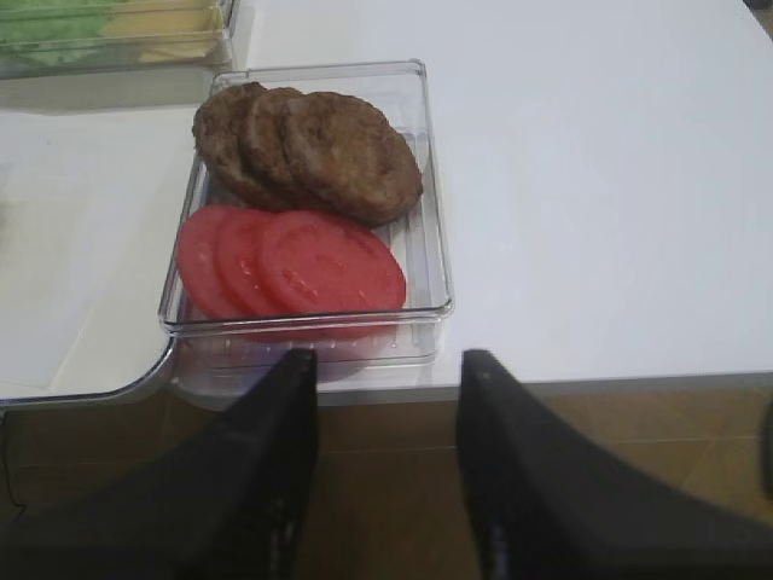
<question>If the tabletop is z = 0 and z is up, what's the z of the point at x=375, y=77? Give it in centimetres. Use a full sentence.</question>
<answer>Measured up from the tabletop, the point at x=375, y=77 is at 2.6 cm.</answer>
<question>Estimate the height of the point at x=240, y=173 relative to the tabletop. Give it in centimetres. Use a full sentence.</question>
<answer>Relative to the tabletop, the height of the point at x=240, y=173 is 4.6 cm.</answer>
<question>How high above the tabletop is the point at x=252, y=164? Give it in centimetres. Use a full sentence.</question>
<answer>The point at x=252, y=164 is 4.9 cm above the tabletop.</answer>
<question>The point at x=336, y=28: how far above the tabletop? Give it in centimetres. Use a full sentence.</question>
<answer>Relative to the tabletop, the height of the point at x=336, y=28 is 0.0 cm.</answer>
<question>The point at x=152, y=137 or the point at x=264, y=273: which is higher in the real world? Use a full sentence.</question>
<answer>The one that's higher is the point at x=264, y=273.</answer>
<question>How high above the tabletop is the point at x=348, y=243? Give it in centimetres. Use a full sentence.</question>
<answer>Measured up from the tabletop, the point at x=348, y=243 is at 1.8 cm.</answer>
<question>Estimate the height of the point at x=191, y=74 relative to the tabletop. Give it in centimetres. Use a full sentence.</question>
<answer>Measured up from the tabletop, the point at x=191, y=74 is at 2.1 cm.</answer>
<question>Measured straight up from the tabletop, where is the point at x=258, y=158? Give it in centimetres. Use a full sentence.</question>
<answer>Relative to the tabletop, the height of the point at x=258, y=158 is 5.3 cm.</answer>
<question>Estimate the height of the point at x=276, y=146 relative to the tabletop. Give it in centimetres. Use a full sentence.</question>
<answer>Measured up from the tabletop, the point at x=276, y=146 is at 5.0 cm.</answer>
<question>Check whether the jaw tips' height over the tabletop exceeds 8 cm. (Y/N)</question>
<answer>Y</answer>
